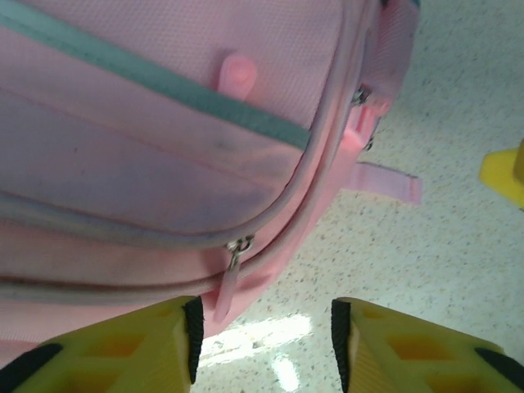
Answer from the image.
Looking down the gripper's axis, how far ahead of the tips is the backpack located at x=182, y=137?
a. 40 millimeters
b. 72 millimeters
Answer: a
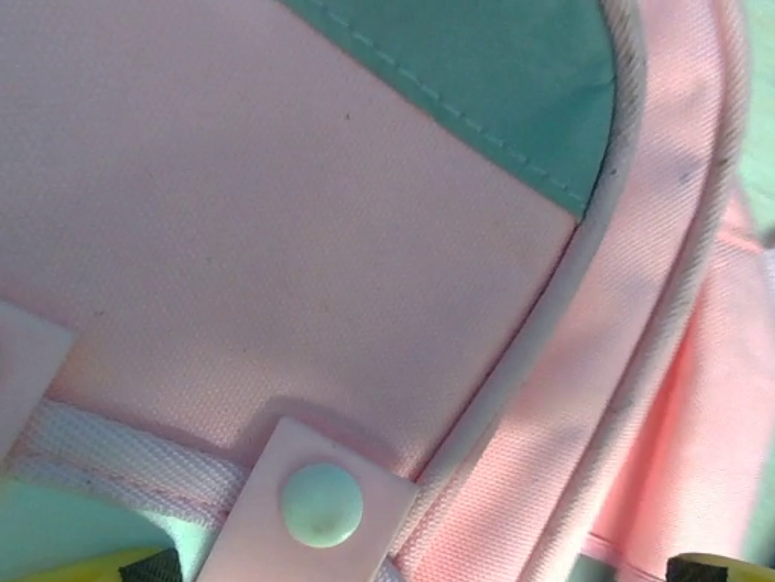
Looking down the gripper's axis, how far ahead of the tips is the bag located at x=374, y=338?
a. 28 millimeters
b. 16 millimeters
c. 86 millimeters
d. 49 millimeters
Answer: a
